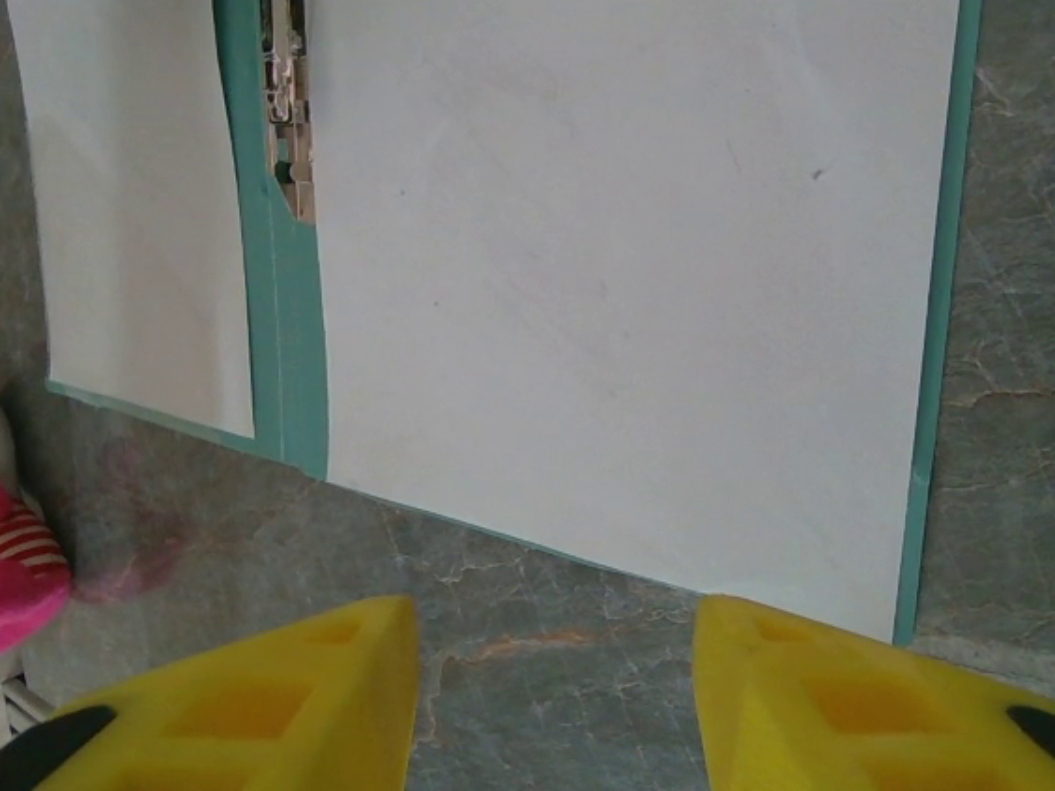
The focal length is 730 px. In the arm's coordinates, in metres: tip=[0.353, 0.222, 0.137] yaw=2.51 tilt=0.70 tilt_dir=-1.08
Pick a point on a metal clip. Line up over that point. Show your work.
Metal clip: pixel (287, 83)
Going straight down, the gripper lands at: (832, 431)
Offset right in the picture ≈ -0.197 m
Offset up in the picture ≈ 0.104 m
Picture right, in the arm's axes = (cos(yaw), sin(yaw)) = (cos(2.51), sin(2.51)) = (-0.807, 0.590)
Picture up, in the arm's axes = (-sin(yaw), cos(yaw)) = (-0.590, -0.807)
Move = offset right × picture right + offset up × picture up = -0.197 × (-0.807, 0.590) + 0.104 × (-0.590, -0.807) = (0.098, -0.200) m
New position = tip + move = (0.353, 0.222) + (0.098, -0.200) = (0.451, 0.022) m
Length of the move = √(0.098² + (-0.200)²) = 0.223 m
Lined up before the move (within 0.02 m)? 0.223 ≥ 0.02, so no
